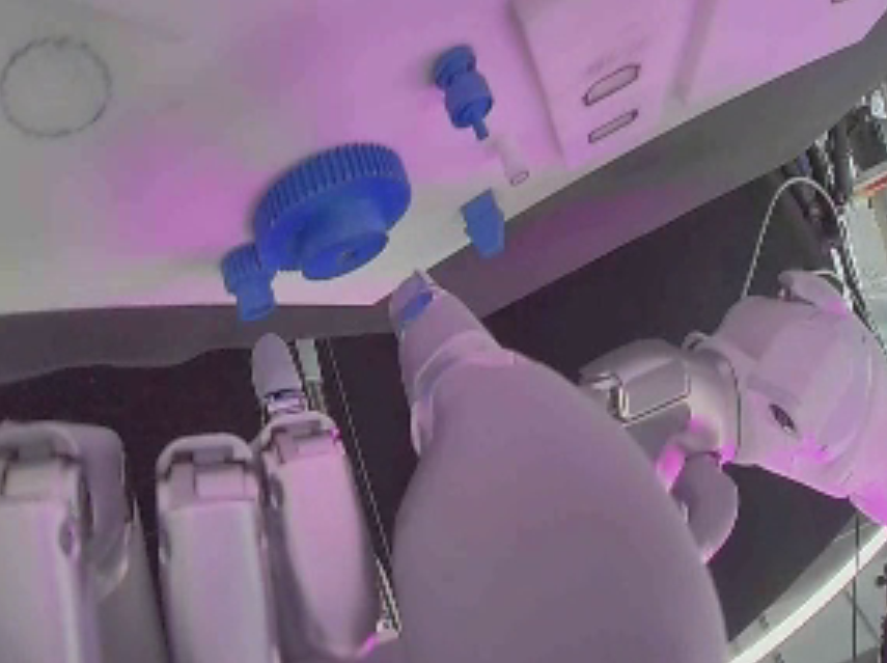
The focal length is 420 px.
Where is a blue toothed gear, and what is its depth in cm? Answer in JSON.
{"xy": [325, 216], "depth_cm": 13.6}
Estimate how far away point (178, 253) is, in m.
0.144
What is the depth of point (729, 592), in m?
1.015
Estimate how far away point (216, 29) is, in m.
0.070
